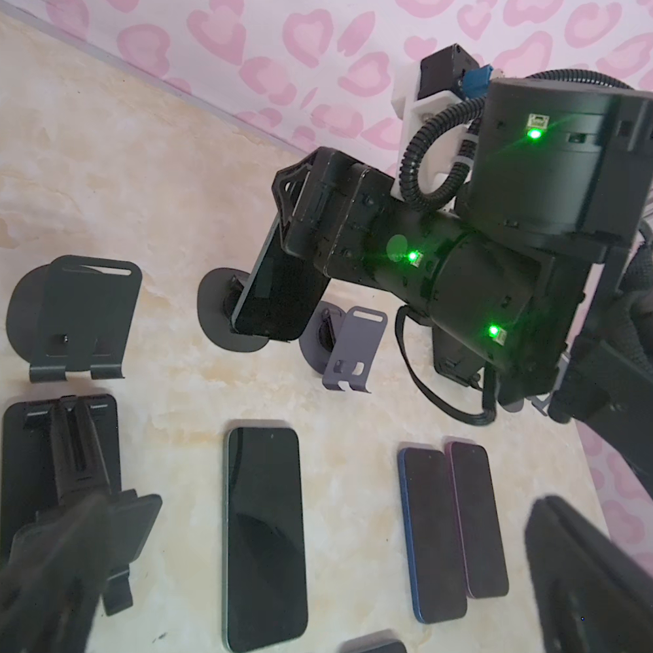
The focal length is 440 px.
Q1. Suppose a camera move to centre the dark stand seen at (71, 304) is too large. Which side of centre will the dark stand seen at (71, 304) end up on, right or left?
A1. Right

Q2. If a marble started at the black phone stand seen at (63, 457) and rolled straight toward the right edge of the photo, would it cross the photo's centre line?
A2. Yes

